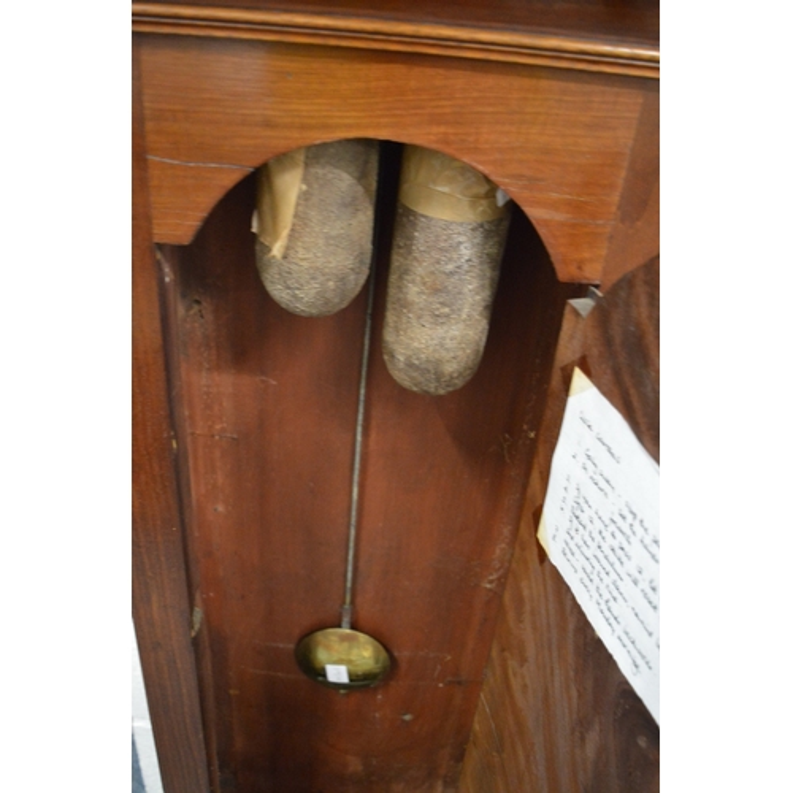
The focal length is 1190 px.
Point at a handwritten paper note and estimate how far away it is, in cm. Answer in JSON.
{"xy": [608, 532], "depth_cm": 77.0}
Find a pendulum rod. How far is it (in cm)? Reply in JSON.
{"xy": [357, 460], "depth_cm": 103.3}
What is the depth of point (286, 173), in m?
0.804
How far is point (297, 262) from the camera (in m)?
0.824
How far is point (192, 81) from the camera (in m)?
0.746
